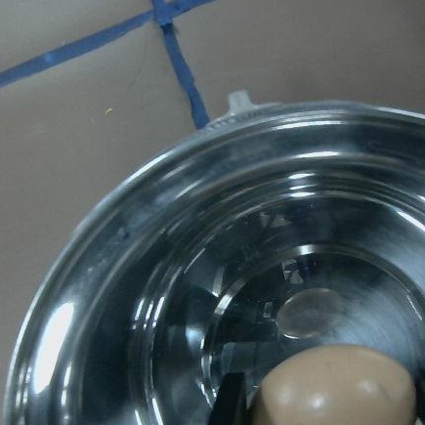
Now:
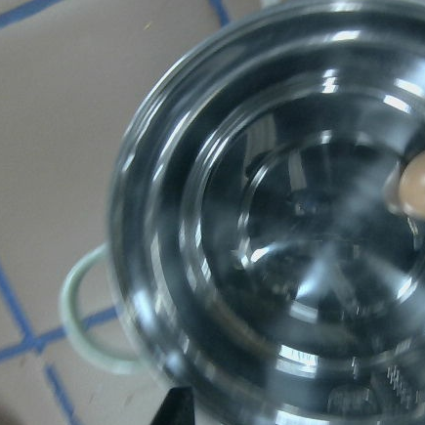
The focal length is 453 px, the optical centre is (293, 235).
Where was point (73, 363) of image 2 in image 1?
out of view
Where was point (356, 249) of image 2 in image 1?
hidden
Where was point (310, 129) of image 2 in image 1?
[291, 240]
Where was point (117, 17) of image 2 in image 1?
[73, 102]
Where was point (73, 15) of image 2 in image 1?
[23, 99]
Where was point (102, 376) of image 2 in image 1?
out of view
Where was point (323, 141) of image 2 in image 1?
[308, 253]
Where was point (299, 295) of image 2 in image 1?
out of view
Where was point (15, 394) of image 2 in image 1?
out of view
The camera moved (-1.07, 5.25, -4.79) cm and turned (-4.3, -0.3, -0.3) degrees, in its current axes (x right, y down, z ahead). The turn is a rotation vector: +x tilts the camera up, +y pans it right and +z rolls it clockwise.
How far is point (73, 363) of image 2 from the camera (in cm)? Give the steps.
Match in image 1: out of view, so can't triangulate
Depth ≈ 36.5 cm
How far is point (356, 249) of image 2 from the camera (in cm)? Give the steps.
Match in image 1: hidden, so can't triangulate
Depth ≈ 30.7 cm
